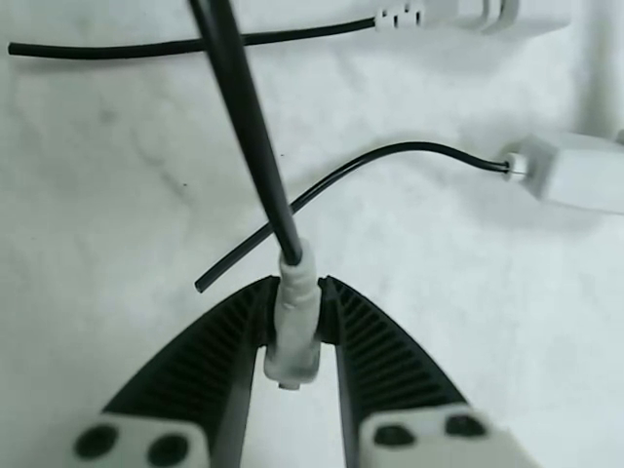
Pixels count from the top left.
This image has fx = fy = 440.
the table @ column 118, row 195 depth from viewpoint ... 6.9in
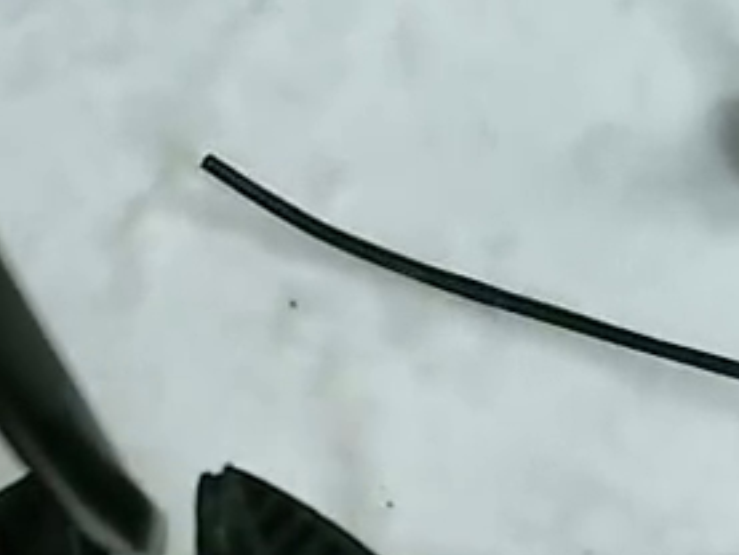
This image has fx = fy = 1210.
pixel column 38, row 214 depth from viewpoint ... 9.1in
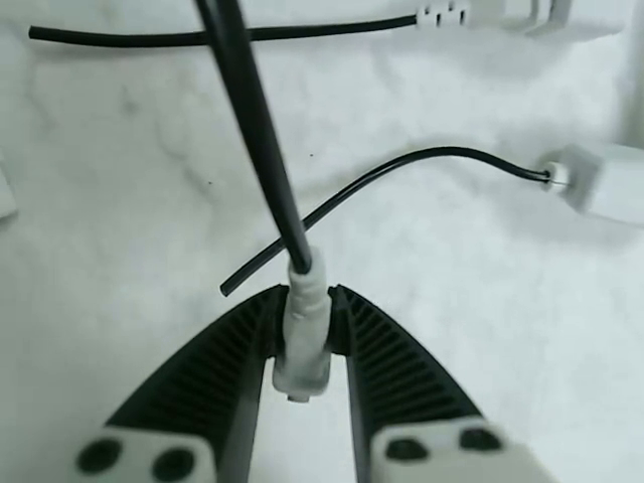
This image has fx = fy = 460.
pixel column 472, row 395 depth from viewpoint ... 7.3in
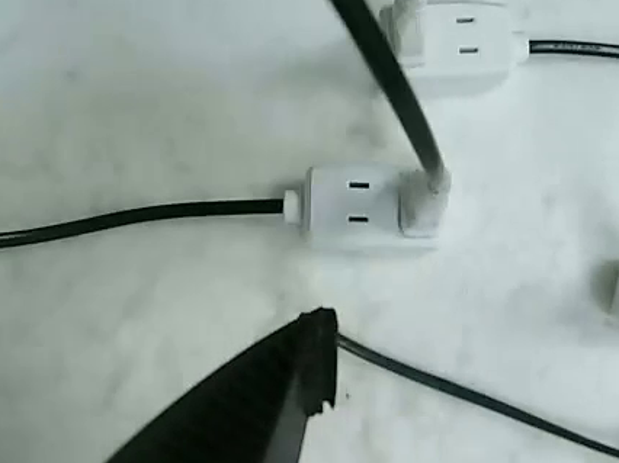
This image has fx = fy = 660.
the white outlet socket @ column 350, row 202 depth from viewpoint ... 8.8in
